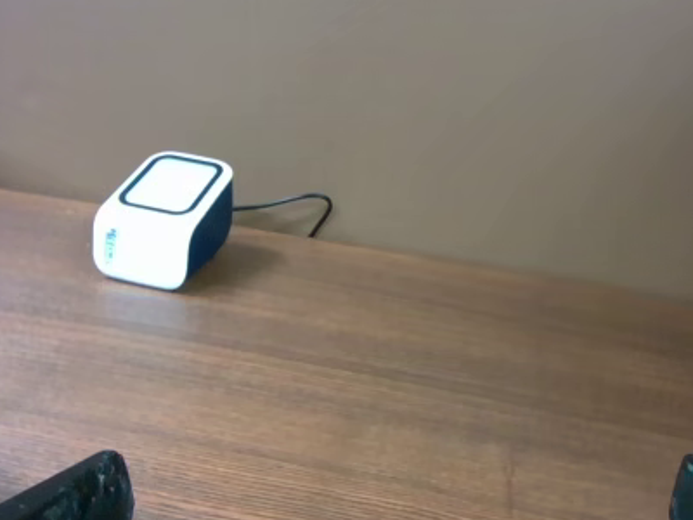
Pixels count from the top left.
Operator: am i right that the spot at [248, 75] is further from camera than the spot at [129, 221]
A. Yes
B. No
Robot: A
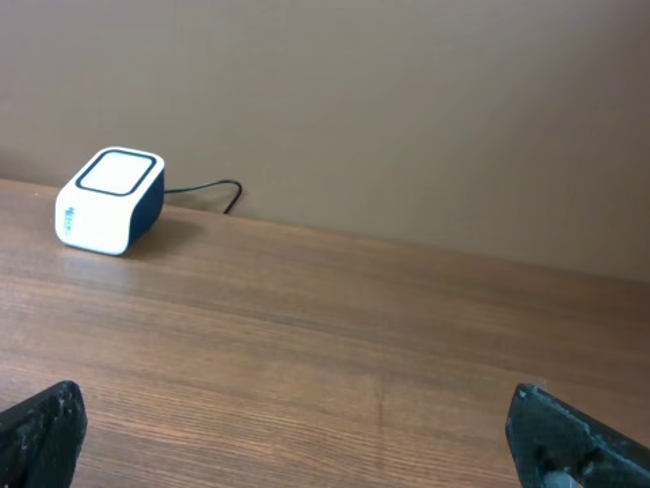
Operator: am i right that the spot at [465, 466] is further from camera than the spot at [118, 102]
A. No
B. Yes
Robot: A
